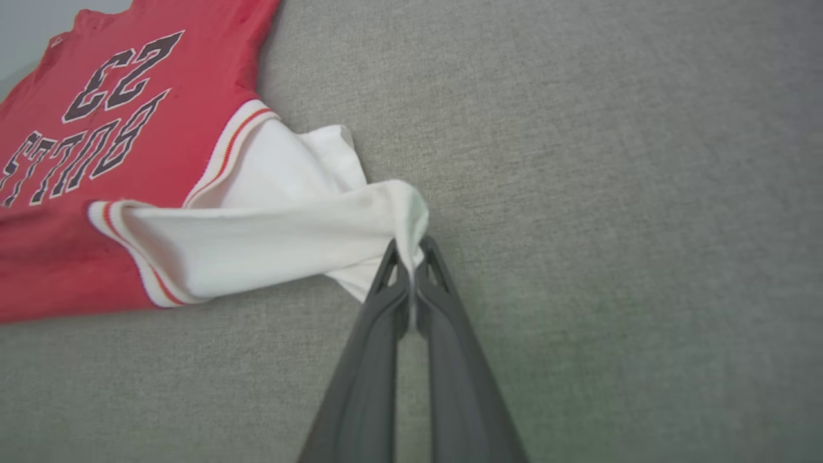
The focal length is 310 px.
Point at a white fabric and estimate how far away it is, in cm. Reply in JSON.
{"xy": [292, 191], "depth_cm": 13.5}
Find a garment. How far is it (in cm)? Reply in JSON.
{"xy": [181, 190], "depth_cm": 15.5}
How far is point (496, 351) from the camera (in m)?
0.114
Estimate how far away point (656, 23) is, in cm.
15.1
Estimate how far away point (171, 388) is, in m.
0.134
